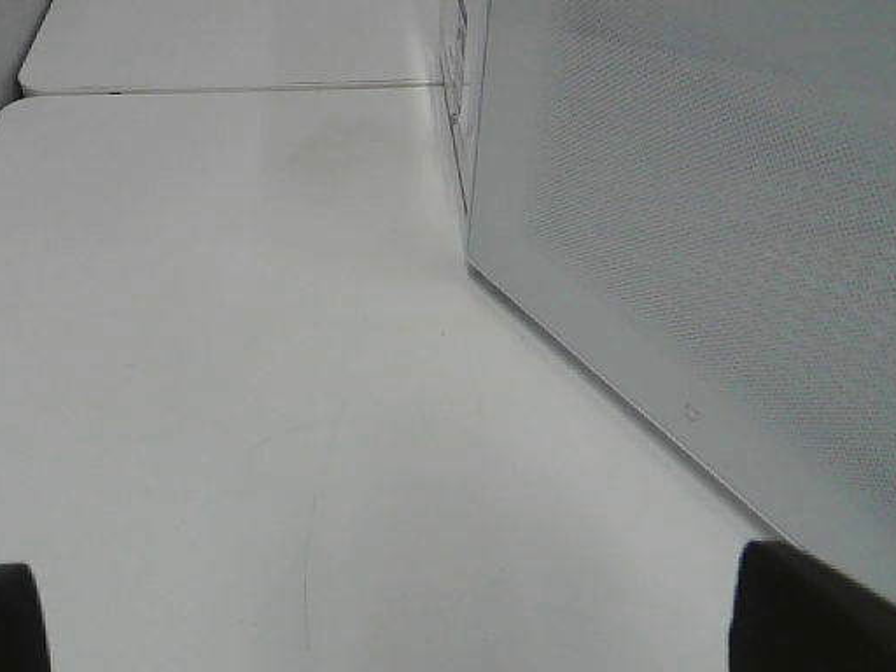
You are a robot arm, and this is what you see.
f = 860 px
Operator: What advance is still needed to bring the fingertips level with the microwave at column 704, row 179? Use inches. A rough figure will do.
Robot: That'd be 10 in.
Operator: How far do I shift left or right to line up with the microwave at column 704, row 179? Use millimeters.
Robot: Roughly 135 mm to the right.
